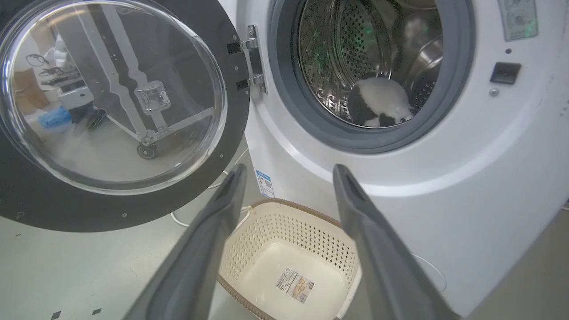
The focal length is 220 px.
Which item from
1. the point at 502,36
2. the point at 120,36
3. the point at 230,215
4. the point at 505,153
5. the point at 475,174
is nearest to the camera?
the point at 230,215

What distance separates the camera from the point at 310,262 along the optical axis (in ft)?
1.867

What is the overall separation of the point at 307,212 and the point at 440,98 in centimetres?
36.1

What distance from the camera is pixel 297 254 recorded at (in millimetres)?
594

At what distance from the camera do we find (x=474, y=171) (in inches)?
10.65

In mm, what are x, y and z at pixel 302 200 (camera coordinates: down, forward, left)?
(113, 596, -53)

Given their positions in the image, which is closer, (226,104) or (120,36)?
(120,36)

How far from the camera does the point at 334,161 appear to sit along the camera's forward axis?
1.519 feet

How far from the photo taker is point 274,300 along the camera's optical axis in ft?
1.660

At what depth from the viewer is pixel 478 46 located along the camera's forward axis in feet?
0.733

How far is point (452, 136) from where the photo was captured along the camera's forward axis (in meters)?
0.285

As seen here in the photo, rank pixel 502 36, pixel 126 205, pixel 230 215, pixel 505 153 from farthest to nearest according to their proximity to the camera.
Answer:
pixel 126 205
pixel 505 153
pixel 502 36
pixel 230 215

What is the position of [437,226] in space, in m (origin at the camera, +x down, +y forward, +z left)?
(0.109, 0.345, -0.249)

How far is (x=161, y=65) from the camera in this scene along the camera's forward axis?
15.09 inches

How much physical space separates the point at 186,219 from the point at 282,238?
371 millimetres

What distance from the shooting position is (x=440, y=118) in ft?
0.940

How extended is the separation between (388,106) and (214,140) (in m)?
0.423

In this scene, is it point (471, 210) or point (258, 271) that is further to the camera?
point (258, 271)

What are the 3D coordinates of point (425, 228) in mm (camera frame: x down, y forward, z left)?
(117, 363, -240)

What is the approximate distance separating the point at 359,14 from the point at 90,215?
2.547 ft

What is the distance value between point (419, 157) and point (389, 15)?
1.530ft

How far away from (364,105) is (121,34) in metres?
0.524

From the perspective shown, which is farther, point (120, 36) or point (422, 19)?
point (422, 19)
